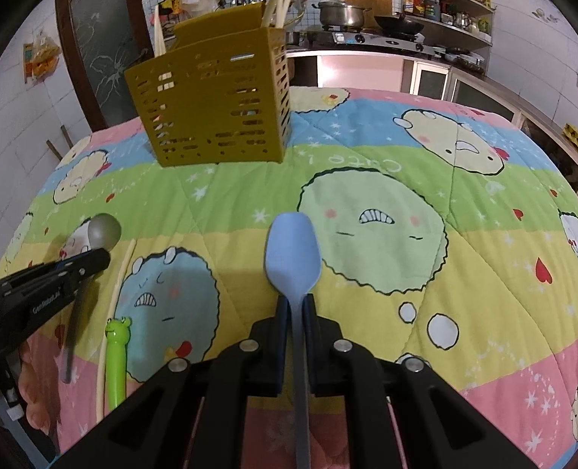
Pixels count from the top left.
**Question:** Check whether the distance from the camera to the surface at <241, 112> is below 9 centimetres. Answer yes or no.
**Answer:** No.

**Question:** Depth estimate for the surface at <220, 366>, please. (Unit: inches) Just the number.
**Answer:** 2.4

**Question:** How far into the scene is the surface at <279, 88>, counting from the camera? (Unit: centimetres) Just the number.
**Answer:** 18.0

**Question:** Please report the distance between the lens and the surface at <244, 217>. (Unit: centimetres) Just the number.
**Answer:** 17.1

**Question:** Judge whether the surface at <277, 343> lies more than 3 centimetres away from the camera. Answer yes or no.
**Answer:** Yes.

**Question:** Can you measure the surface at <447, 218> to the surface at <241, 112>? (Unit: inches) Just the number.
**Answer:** 7.7

